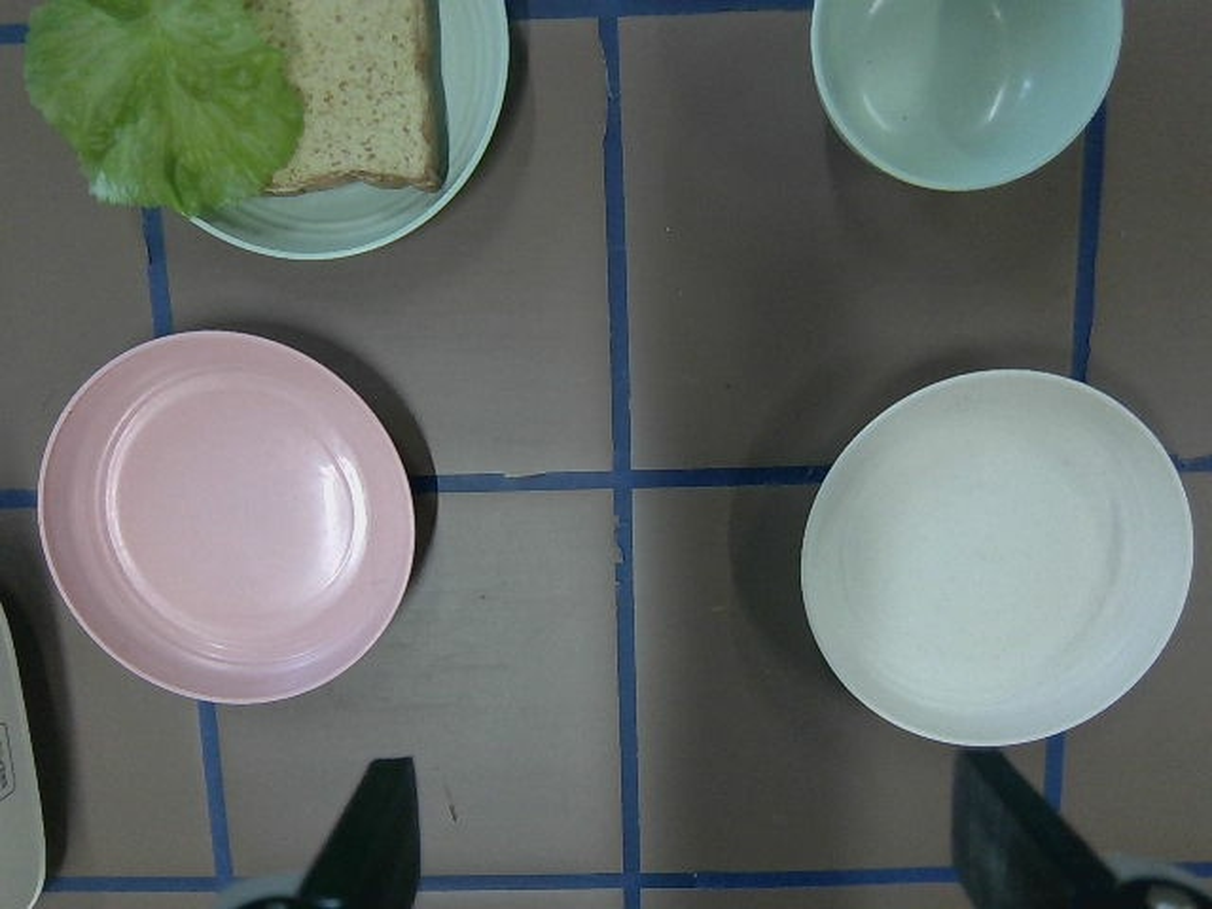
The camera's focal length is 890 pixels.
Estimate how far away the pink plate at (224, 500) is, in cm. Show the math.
True span ~ 20.5 cm
Edges: (89, 380), (363, 655)
Apparent span = sqrt((363 - 89)**2 + (655 - 380)**2) = 388 px
Depth = focal length * true span / apparent span = 890 * 20.5 / 388 = 47.0 cm
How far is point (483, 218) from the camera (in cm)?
46.6
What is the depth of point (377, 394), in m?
0.487
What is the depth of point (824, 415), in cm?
48.1
